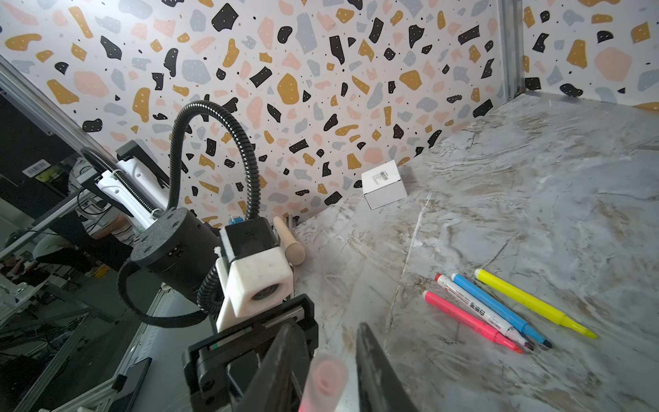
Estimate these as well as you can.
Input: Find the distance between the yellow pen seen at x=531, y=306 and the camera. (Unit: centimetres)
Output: 28.5 cm, roughly.
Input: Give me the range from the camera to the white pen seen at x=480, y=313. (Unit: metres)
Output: That's 0.302 m.
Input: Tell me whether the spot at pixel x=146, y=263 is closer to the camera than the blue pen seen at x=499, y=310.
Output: Yep
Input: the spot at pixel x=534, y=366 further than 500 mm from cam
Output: Nope
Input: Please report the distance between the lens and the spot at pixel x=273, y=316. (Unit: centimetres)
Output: About 18.8 cm from the camera.
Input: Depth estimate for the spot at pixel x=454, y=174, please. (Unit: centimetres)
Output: The depth is 51.6 cm.
